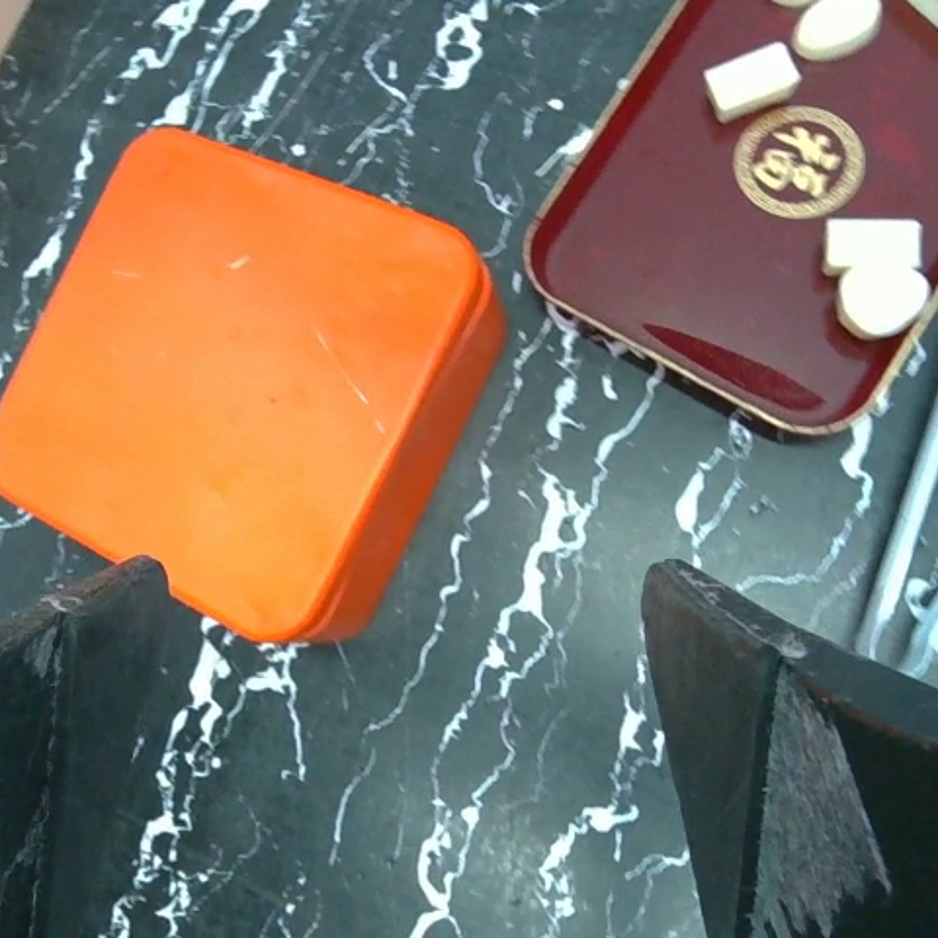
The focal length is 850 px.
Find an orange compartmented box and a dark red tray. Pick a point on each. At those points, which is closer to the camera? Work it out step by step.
Orange compartmented box: at (239, 401), depth ≈ 35.3 cm
Dark red tray: at (671, 255), depth ≈ 39.3 cm
Compare the depths: 35.3 < 39.3
Closer to the camera: orange compartmented box
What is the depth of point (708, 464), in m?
0.375
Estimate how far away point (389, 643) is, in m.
0.391
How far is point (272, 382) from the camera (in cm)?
35.1
